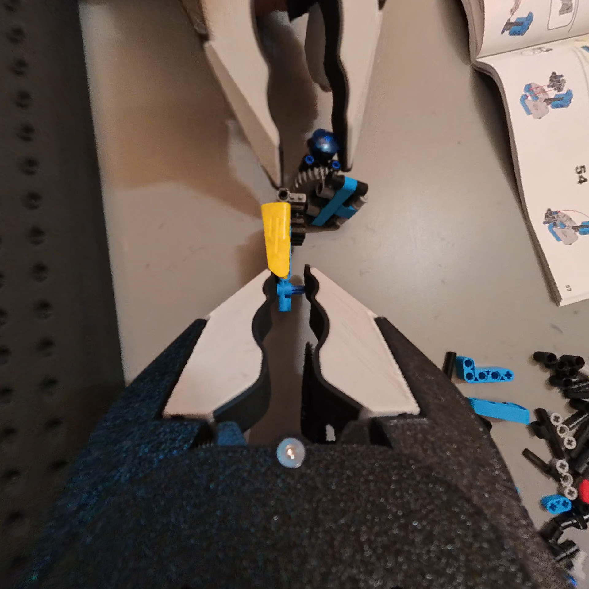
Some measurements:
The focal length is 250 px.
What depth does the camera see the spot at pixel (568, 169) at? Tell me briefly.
Estimated at 0.171 m.

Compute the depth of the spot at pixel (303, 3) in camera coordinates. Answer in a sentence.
That's 0.130 m.

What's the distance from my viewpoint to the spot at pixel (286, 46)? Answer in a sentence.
The spot at pixel (286, 46) sits about 0.179 m away.

